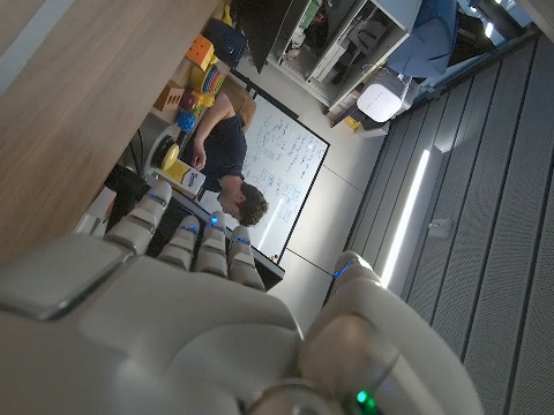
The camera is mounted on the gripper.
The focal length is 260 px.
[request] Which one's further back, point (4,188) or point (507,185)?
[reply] Point (507,185)
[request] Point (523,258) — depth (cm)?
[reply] Around 123.0 cm
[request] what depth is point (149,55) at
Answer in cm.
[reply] Around 35.0 cm
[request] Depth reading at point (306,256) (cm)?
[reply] Around 238.6 cm
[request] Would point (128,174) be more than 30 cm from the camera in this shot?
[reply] Yes
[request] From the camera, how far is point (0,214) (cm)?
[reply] Around 23.0 cm
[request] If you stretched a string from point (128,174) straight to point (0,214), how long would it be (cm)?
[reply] Around 23.1 cm
